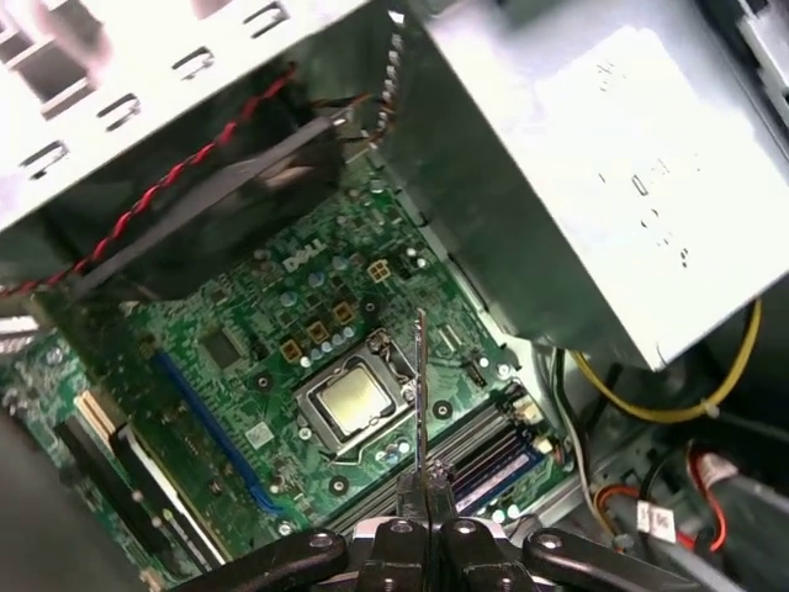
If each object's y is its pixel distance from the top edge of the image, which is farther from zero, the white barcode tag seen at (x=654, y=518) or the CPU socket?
the white barcode tag
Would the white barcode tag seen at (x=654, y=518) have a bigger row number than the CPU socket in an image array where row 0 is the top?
yes
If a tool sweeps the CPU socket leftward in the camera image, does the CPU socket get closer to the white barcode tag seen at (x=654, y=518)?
no
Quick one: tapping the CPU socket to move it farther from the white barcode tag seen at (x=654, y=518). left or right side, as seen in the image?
right
